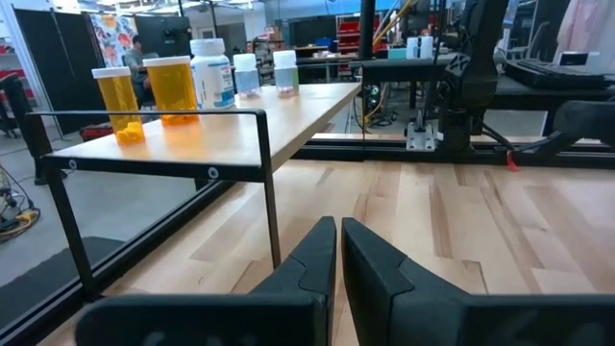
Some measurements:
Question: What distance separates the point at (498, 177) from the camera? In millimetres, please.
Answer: 486

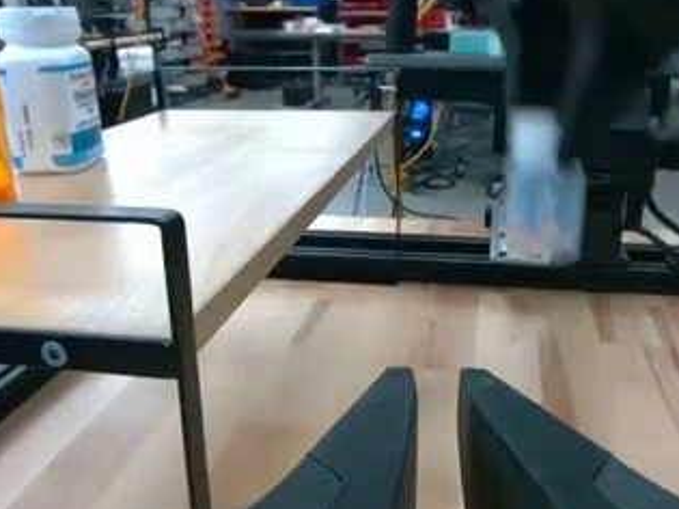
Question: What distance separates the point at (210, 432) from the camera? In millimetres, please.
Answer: 402

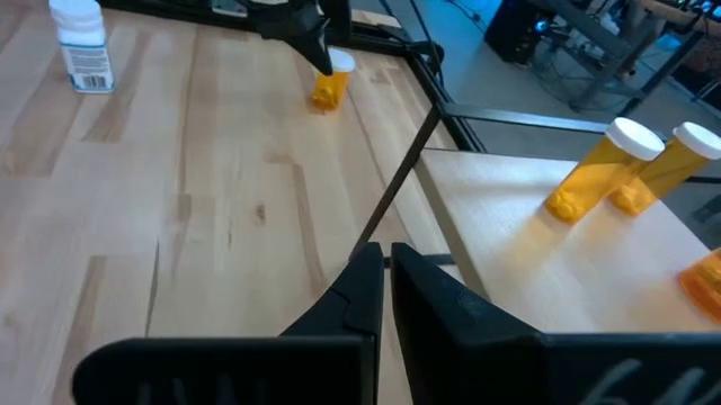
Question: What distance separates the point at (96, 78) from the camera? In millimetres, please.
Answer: 375

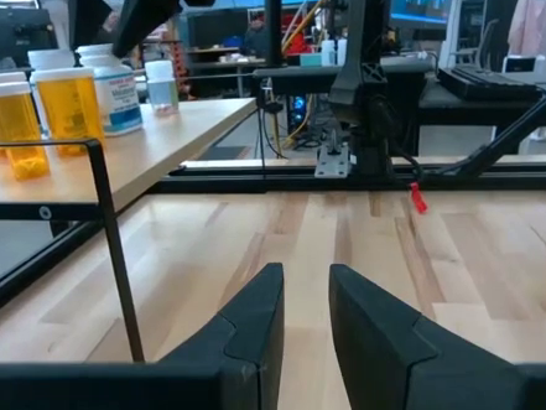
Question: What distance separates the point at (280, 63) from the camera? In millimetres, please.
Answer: 1122

